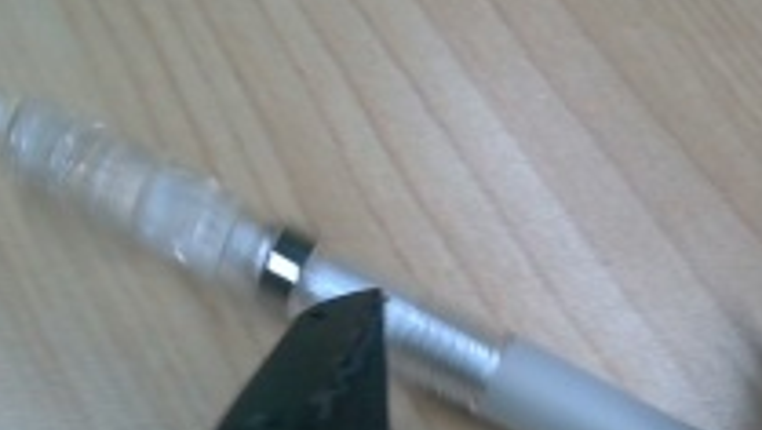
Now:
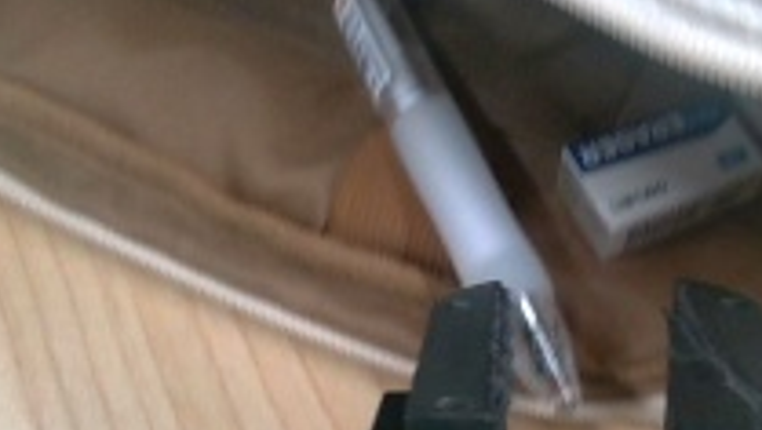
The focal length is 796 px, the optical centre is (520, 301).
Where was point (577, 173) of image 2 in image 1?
out of view
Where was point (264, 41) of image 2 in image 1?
out of view
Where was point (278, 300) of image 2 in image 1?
out of view
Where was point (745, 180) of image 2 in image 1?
out of view
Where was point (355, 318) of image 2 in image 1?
out of view
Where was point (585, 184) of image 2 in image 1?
out of view
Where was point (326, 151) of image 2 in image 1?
out of view
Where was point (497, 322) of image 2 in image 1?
on the gripper
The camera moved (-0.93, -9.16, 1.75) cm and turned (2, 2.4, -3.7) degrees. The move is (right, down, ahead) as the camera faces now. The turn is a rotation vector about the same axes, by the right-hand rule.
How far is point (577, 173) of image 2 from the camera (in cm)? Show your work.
Same point in image 1: out of view, so can't triangulate
Depth ≈ 12.8 cm
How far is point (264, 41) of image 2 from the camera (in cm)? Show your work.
Same point in image 1: out of view, so can't triangulate
Depth ≈ 15.3 cm
